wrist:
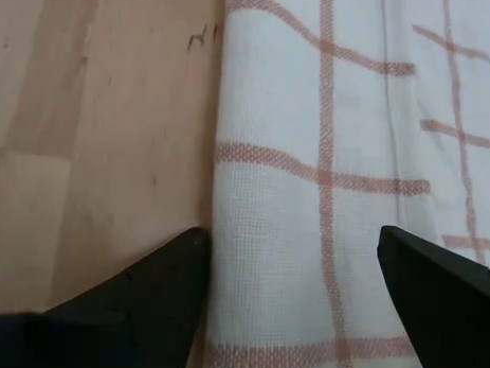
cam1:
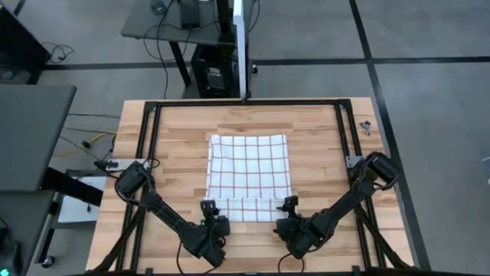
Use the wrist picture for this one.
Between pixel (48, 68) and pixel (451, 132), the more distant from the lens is pixel (451, 132).
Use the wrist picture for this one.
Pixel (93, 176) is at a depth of 9 centimeters.
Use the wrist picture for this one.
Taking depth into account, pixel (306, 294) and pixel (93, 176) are 7 centimeters apart.
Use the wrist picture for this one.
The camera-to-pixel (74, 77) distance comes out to 9 centimeters.
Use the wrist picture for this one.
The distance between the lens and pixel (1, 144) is 8 centimeters.
